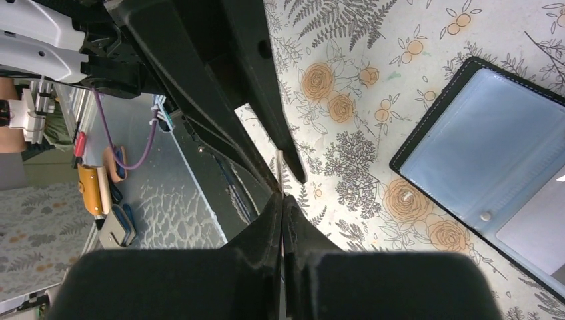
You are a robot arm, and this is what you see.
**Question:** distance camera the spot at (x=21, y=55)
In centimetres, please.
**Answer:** Its depth is about 29 centimetres.

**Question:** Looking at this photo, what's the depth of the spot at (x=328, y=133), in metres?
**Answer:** 0.30 metres.

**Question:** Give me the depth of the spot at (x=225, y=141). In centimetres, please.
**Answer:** Depth: 19 centimetres.

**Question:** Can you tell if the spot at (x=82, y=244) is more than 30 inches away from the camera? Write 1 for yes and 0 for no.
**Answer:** 1

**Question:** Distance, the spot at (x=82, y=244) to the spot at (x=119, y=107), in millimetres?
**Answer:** It comes to 1706 millimetres.

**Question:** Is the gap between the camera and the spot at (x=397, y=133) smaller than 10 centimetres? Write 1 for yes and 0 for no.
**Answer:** 0

